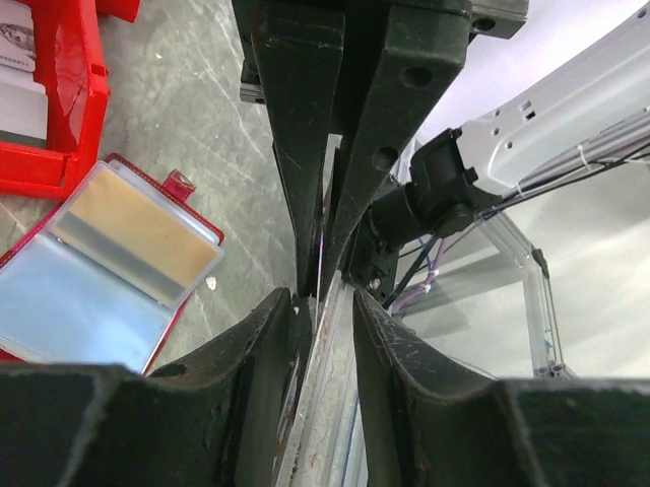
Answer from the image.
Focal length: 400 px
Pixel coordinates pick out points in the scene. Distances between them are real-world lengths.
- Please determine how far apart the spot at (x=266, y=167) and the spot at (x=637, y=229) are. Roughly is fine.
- About 917 millimeters
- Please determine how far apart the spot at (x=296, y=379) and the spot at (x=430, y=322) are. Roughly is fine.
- About 903 millimeters
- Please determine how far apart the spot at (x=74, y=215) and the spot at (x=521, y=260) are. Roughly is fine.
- About 832 millimeters
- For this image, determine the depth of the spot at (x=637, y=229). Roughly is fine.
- About 895 millimeters
